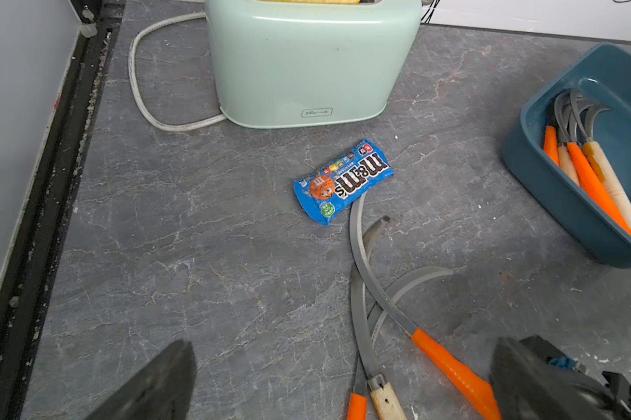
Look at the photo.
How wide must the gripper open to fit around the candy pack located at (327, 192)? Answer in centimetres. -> 5.2 centimetres, roughly.
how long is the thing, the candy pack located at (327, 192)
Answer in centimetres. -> 12.4 centimetres end to end.
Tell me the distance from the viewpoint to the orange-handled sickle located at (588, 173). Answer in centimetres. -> 44.8 centimetres.
